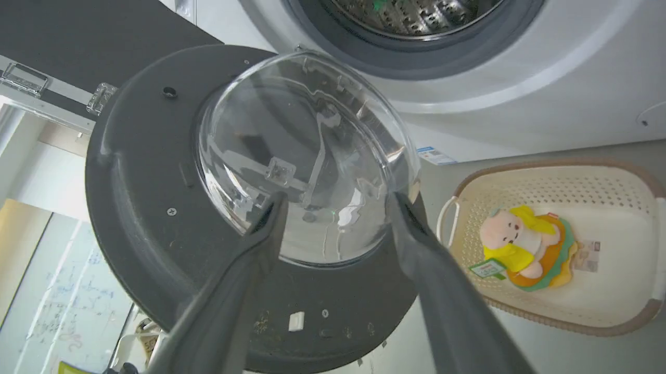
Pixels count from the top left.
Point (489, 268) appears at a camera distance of 0.440 metres.
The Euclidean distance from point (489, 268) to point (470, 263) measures 0.034 metres.
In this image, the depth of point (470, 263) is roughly 0.467 metres.
